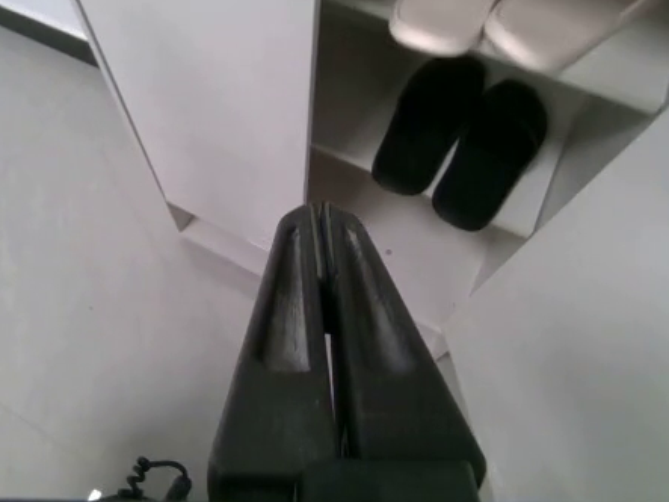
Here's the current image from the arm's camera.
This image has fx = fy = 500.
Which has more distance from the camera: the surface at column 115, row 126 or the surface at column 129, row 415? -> surface at column 115, row 126
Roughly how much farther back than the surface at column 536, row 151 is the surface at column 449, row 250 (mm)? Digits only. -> 262
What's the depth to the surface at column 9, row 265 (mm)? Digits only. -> 1006
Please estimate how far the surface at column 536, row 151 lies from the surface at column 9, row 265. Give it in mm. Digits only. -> 1035
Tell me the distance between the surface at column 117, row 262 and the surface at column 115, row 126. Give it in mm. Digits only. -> 360
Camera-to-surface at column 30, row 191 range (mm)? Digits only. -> 1081
